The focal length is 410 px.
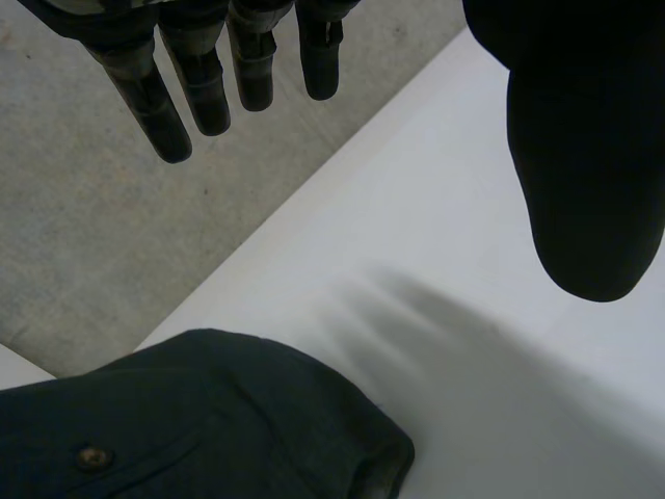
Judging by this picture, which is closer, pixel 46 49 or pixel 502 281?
pixel 502 281

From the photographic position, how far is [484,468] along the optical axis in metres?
0.16

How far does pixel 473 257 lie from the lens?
255 mm

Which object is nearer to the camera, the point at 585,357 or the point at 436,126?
the point at 585,357

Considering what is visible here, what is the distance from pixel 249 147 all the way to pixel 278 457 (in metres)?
0.53

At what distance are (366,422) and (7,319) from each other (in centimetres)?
62.4

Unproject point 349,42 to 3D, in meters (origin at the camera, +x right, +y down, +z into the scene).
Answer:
(0.026, -0.345, 0.664)

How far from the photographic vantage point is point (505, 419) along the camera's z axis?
167 millimetres

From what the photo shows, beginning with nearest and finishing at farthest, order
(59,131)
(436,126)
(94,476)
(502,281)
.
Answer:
(94,476) < (502,281) < (436,126) < (59,131)

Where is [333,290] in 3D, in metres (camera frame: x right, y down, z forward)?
(0.000, 0.032, 0.345)

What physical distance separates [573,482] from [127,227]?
62.4 cm

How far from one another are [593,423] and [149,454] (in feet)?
0.66

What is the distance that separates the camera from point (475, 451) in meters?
0.17

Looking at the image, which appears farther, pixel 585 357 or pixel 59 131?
pixel 59 131

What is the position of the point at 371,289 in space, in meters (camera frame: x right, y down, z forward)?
(0.028, 0.027, 0.306)

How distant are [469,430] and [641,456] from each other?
0.06m

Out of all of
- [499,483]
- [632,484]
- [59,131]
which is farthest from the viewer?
[59,131]

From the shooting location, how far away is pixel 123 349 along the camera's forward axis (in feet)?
2.12

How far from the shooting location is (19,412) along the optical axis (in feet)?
0.68

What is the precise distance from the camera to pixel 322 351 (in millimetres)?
290

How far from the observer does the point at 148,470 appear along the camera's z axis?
0.647 ft

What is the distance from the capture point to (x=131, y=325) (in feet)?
2.11

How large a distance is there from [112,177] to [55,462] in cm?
49.0
